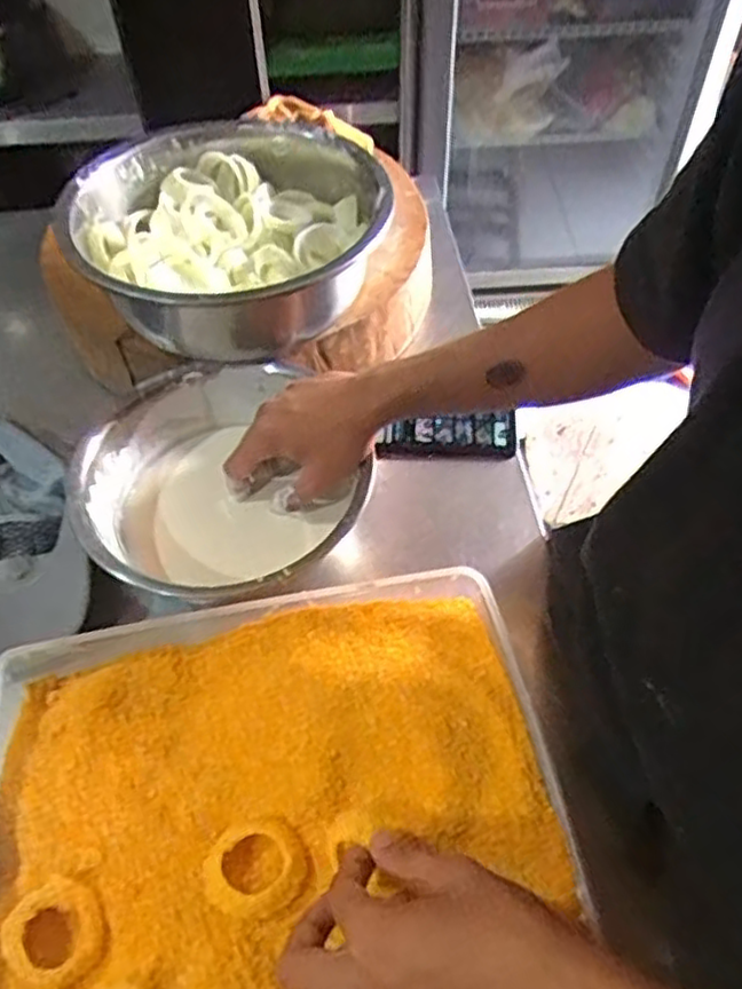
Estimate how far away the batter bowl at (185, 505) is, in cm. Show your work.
Edges: (69, 480), (375, 480)
Real size ~ 25.2 cm
Size in pixels = 375 - 69 = 306 px
Focal length ~ 770 px
Distance = focal length * real size / size in pixels = 770 * 25.2 / 306 = 63.4 cm
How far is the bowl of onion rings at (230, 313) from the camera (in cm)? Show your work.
Edges: (52, 223), (390, 223)
Real size ~ 30.2 cm
Size in pixels = 390 - 52 = 338 px
Distance = focal length * real size / size in pixels = 770 * 30.2 / 338 = 68.8 cm
